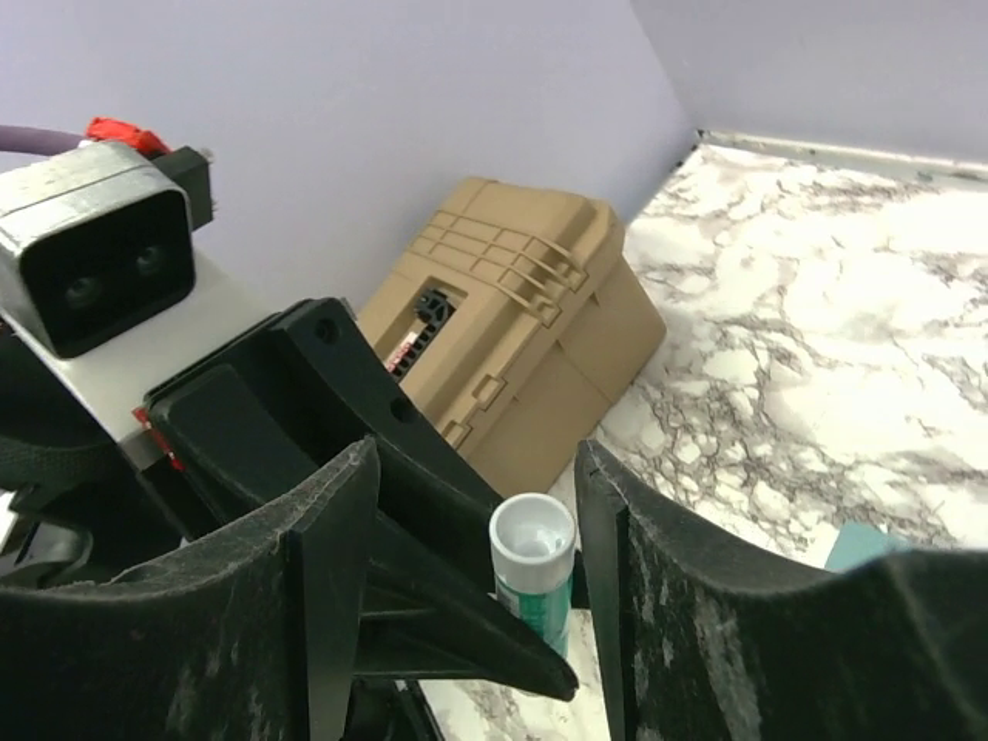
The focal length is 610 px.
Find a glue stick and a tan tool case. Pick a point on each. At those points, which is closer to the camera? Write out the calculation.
Glue stick: at (533, 528), depth ~ 13.8 cm
Tan tool case: at (513, 323), depth ~ 52.5 cm
Depths: 13.8 < 52.5
Closer to the camera: glue stick
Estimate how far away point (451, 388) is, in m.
0.517
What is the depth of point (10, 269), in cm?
13.0
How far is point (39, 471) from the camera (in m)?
0.203
